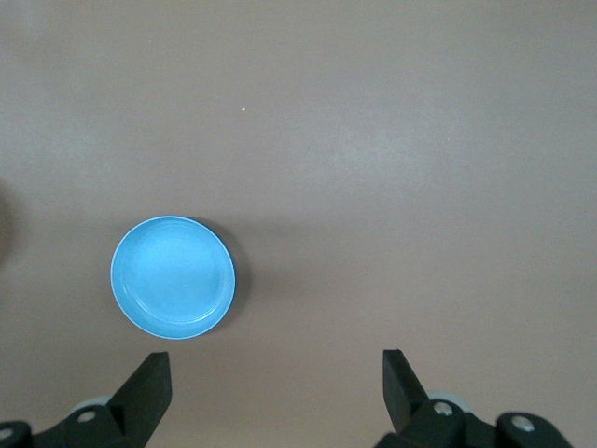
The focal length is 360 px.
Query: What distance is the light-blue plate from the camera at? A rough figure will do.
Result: 0.57 m
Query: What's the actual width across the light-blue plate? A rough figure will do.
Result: 0.19 m
